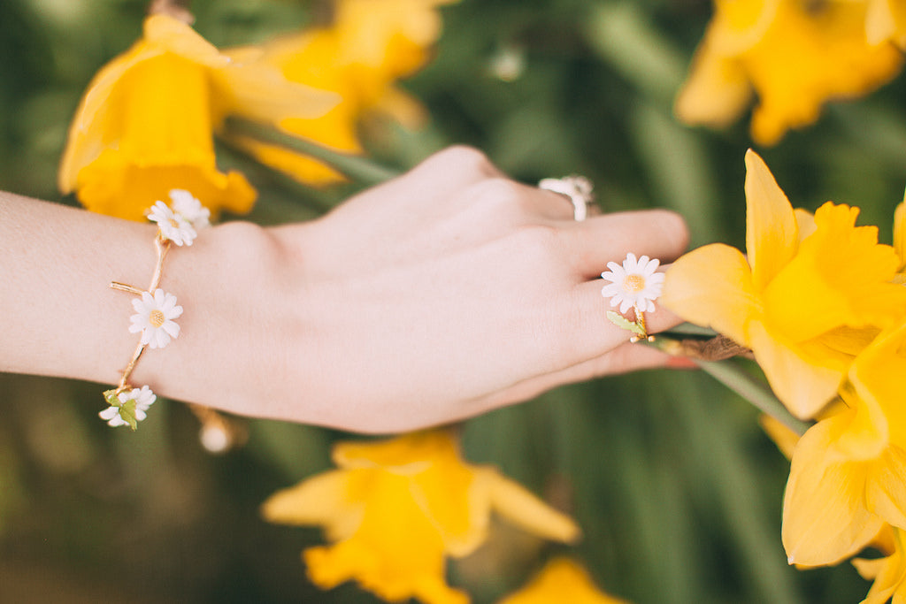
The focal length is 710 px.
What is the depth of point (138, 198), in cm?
22.9
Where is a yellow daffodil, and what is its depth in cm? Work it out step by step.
Location: (171, 123)
Edges: (59, 175), (276, 74)
Span in the image = sqrt((276 - 59)**2 + (175 - 74)**2) = 239 px
Actual span ~ 7.2 cm
Distance from the camera = focal length * actual span / span in the image = 710 * 7.2 / 239 = 21.4 cm
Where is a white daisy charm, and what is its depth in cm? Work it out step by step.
Location: (633, 284)
Edges: (601, 290), (664, 277)
Span in the image = sqrt((664 - 601)**2 + (290 - 277)**2) = 64 px
Actual span ~ 1.6 cm
Distance from the camera = focal length * actual span / span in the image = 710 * 1.6 / 64 = 17.8 cm
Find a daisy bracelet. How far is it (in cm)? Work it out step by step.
Location: (154, 305)
Edges: (121, 424), (185, 191)
Span in the image = sqrt((185 - 121)**2 + (424 - 191)**2) = 242 px
Actual span ~ 6.6 cm
Distance from the camera = focal length * actual span / span in the image = 710 * 6.6 / 242 = 19.4 cm
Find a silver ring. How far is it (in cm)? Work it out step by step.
Location: (572, 192)
Edges: (542, 179), (588, 203)
Span in the image = sqrt((588 - 542)**2 + (203 - 179)**2) = 52 px
Actual span ~ 1.7 cm
Distance from the camera = focal length * actual span / span in the image = 710 * 1.7 / 52 = 23.2 cm
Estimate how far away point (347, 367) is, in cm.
20.0
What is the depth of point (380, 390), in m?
0.200
